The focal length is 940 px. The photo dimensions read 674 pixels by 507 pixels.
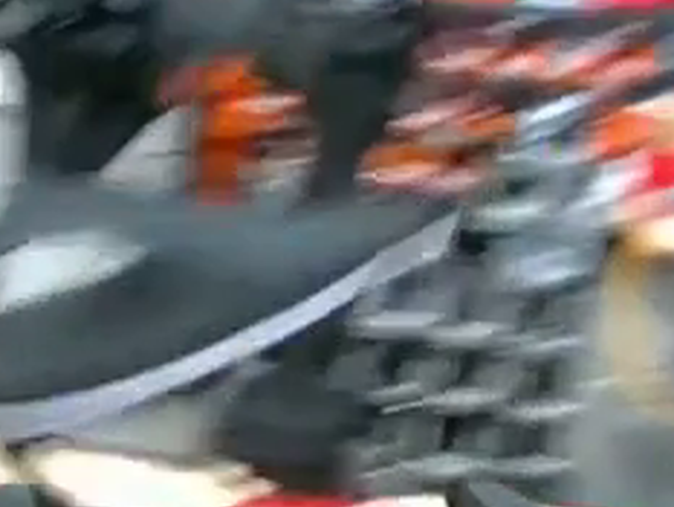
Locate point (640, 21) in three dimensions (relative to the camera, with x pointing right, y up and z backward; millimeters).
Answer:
(609, 472, -2180)

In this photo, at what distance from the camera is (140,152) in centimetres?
37.3

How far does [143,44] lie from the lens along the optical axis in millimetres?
358

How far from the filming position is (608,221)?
221.4 centimetres

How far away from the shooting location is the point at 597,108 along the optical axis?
7.160 ft

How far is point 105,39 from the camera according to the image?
35.3cm

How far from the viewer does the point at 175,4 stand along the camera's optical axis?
37.0 centimetres

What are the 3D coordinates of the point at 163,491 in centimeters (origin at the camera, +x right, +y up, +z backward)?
(-14.7, -20.0, -76.6)

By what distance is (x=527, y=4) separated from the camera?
217.9cm

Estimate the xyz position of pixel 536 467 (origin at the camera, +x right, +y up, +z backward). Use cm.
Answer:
(47.8, -53.4, -240.4)

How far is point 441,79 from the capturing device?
2.208 metres

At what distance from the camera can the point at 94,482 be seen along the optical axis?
0.761 meters
